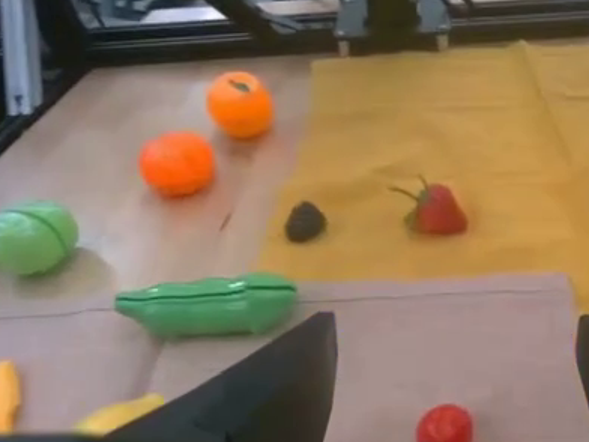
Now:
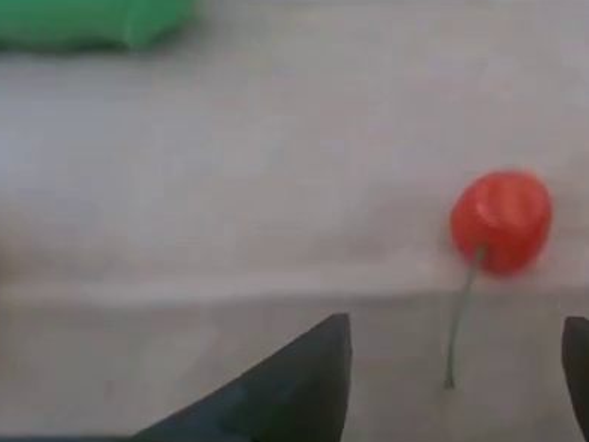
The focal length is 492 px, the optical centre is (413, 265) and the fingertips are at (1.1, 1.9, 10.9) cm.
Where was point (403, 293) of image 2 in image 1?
out of view
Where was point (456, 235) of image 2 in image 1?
out of view
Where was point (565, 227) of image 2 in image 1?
[489, 435]
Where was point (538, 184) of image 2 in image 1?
[462, 413]
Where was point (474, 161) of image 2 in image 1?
[433, 393]
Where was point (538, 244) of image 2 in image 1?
out of view
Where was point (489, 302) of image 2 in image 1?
out of view
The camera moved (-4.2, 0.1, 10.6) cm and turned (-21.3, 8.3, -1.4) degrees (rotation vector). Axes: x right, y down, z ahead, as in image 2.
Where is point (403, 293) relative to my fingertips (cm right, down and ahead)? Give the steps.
Same point in image 1: out of view, so can't triangulate
Estimated depth ≈ 12.4 cm
Right of the camera = (x − centre x) × depth / focal length = (403 − 413) × 12.4 / 492 = -0.3 cm
Down from the camera = (y − centre y) × depth / focal length = (293 − 265) × 12.4 / 492 = 0.7 cm
From the fingertips = (right, down, depth) − fingertips = (-0.3, 0.7, 12.4) − (1.1, 1.9, 10.9) = (-1.4, -1.2, 1.5) cm
If I closed now, would that point be between the fingertips? no
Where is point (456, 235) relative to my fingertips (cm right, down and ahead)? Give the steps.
Same point in image 1: out of view, so can't triangulate
Estimated depth ≈ 12.5 cm
Right of the camera = (x − centre x) × depth / focal length = (456 − 413) × 12.5 / 492 = 1.1 cm
Down from the camera = (y − centre y) × depth / focal length = (235 − 265) × 12.5 / 492 = -0.8 cm
From the fingertips = (right, down, depth) − fingertips = (1.1, -0.8, 12.5) − (1.1, 1.9, 10.9) = (0.0, -2.7, 1.6) cm
If I closed now, would that point be between the fingertips? no
